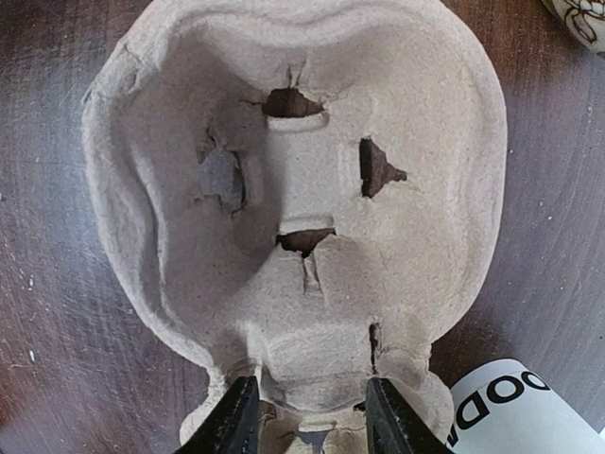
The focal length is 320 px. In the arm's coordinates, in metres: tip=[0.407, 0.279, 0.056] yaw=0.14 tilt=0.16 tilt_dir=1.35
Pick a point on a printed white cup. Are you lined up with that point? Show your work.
Printed white cup: at (509, 407)
Spot straight below the gripper: (312, 396)
Error right in the image ≈ 0.091 m
Error up in the image ≈ -0.035 m
Image right, in the arm's axes = (cos(yaw), sin(yaw)) = (cos(0.14), sin(0.14)) = (0.990, 0.140)
Image up, in the arm's axes = (-sin(yaw), cos(yaw)) = (-0.140, 0.990)
Move = error right · image right + error up · image up = 0.091 · (0.990, 0.140) + (-0.035) · (-0.140, 0.990) = (0.095, -0.022) m
Target = tip + move = (0.407, 0.279) + (0.095, -0.022) = (0.502, 0.257) m
Length of the move = √(0.095² + (-0.022)²) = 0.098 m
Lined up (within 0.02 m)? 0.098 ≥ 0.02, so no
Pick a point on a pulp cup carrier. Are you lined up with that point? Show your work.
Pulp cup carrier: at (302, 190)
Spot straight below the gripper: (312, 396)
Error right in the image ≈ 0.000 m
Error up in the image ≈ 0.059 m
Image right, in the arm's axes = (cos(yaw), sin(yaw)) = (cos(0.14), sin(0.14)) = (0.990, 0.140)
Image up, in the arm's axes = (-sin(yaw), cos(yaw)) = (-0.140, 0.990)
Move = error right · image right + error up · image up = 0.000 · (0.990, 0.140) + 0.059 · (-0.140, 0.990) = (-0.008, 0.058) m
Target = tip + move = (0.407, 0.279) + (-0.008, 0.058) = (0.399, 0.337) m
Length of the move = √((-0.008)² + 0.058²) = 0.059 m
Lined up (within 0.02 m)? 0.059 ≥ 0.02, so no
